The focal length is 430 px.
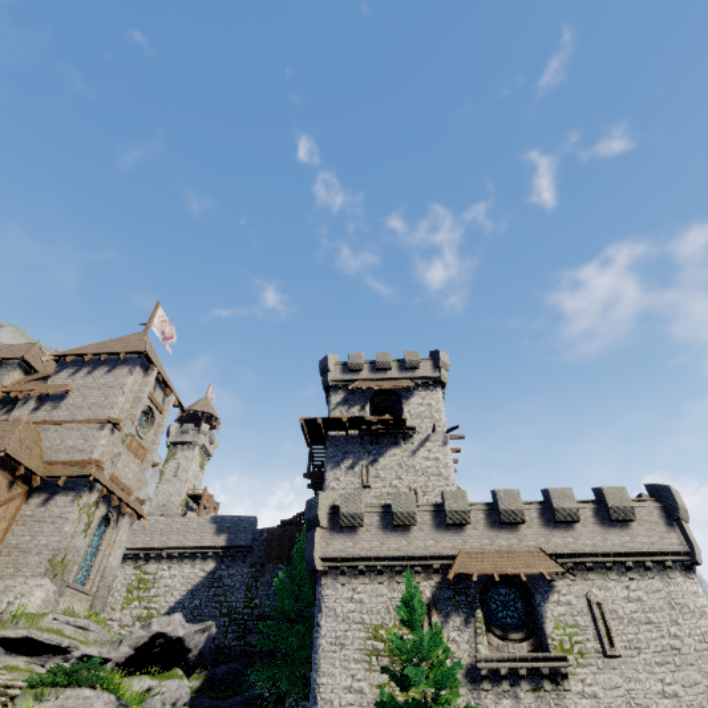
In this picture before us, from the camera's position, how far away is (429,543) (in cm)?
2364

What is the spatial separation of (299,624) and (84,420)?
61.3 feet

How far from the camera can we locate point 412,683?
53.5ft

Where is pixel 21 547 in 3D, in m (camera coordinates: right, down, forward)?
(-16.93, 9.93, 22.36)

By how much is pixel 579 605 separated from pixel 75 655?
79.5 feet

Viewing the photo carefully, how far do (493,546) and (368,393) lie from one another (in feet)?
55.3

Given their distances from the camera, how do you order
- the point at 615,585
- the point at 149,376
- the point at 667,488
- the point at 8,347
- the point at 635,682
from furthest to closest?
the point at 8,347 > the point at 149,376 > the point at 667,488 > the point at 615,585 > the point at 635,682

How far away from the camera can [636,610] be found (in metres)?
21.3

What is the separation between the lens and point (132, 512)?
28.2m

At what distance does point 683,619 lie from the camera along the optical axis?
2087 centimetres

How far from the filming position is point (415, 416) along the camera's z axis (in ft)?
117

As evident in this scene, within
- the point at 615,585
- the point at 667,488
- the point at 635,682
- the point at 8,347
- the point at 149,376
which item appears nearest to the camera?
the point at 635,682

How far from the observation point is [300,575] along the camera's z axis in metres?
30.1

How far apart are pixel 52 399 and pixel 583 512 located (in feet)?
110

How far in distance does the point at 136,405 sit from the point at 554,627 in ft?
90.5

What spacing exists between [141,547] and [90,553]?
1397 cm

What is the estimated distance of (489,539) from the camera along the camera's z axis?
23.5 m

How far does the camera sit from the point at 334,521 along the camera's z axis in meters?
24.8

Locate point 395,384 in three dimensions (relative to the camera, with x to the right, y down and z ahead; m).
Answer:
(3.62, 2.69, 36.76)

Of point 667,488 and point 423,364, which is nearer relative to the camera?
point 667,488

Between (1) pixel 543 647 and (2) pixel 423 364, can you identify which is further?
(2) pixel 423 364

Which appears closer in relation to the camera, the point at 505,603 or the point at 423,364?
the point at 505,603

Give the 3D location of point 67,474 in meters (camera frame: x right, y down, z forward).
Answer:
(-15.94, 6.76, 24.20)
